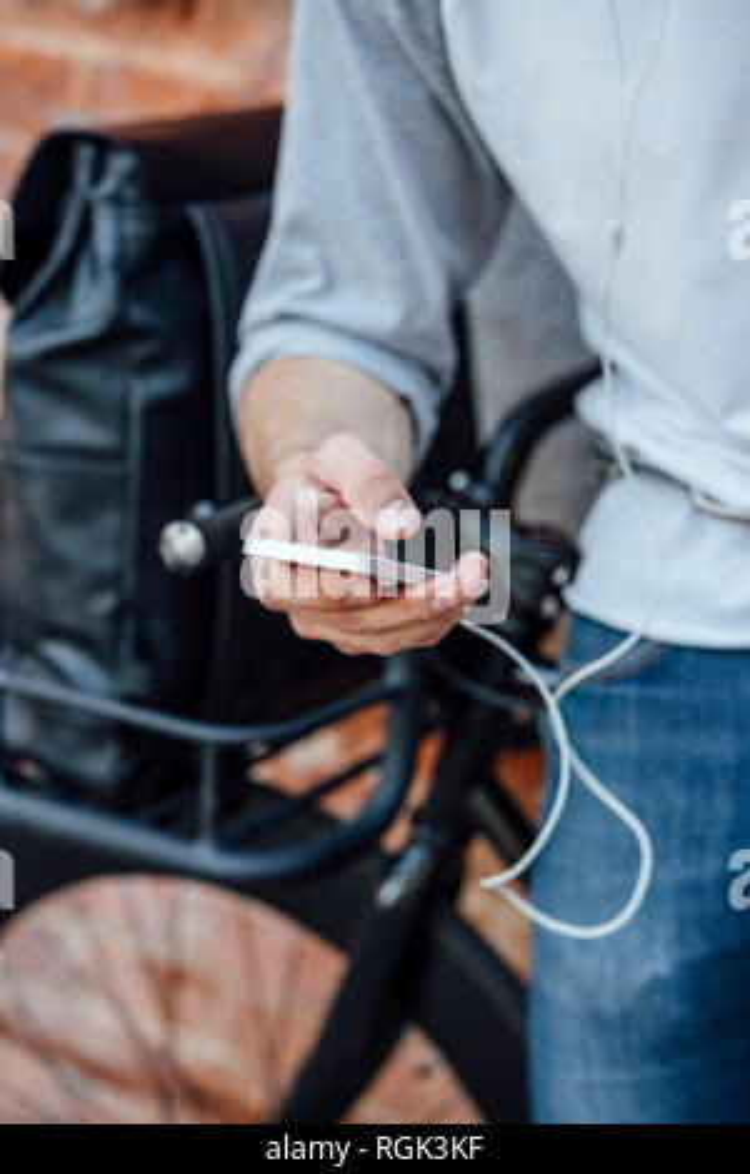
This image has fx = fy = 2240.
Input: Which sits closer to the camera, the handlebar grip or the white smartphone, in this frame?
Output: The white smartphone.
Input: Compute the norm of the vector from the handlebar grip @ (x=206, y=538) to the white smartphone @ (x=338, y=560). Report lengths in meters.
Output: Approximately 0.21 m.
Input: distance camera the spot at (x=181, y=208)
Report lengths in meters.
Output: Approximately 1.63 m.
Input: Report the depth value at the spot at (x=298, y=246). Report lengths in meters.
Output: Approximately 1.54 m.
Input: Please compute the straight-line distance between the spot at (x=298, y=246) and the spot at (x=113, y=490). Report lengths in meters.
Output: Approximately 0.24 m.
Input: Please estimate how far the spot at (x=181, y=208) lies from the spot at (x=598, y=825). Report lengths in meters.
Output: Approximately 0.54 m.
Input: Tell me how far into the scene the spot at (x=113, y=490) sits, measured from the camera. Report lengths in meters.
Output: Approximately 1.64 m.
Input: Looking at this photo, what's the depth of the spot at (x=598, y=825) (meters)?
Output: Approximately 1.50 m.
